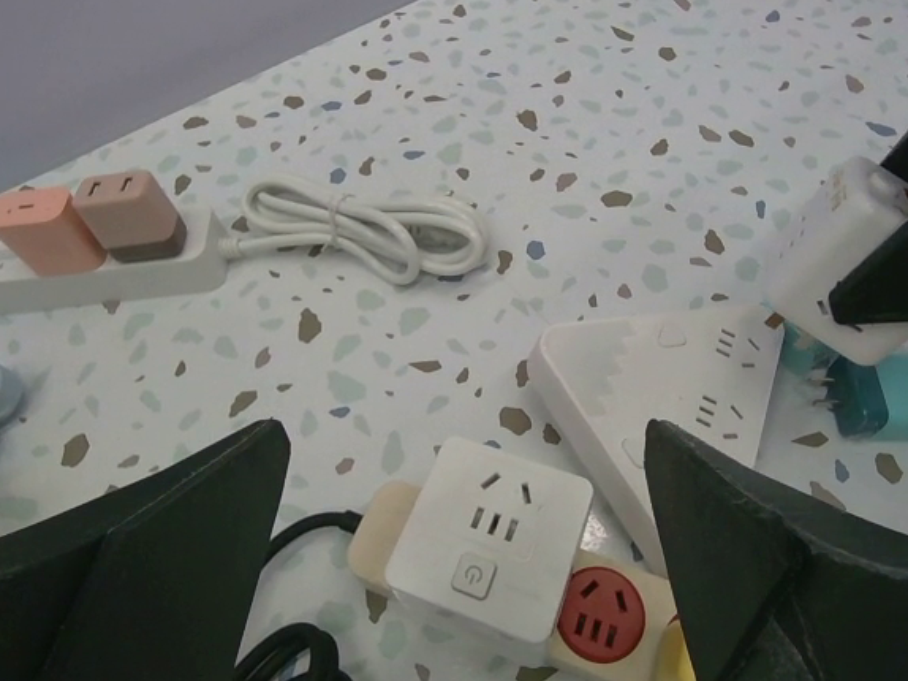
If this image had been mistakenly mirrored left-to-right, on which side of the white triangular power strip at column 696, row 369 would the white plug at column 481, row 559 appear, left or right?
Right
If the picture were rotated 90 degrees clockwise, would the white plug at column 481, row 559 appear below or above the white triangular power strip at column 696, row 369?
Above
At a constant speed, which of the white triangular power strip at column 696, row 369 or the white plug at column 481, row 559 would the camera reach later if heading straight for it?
The white triangular power strip
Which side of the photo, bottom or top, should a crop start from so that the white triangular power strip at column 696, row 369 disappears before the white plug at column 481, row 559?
Top
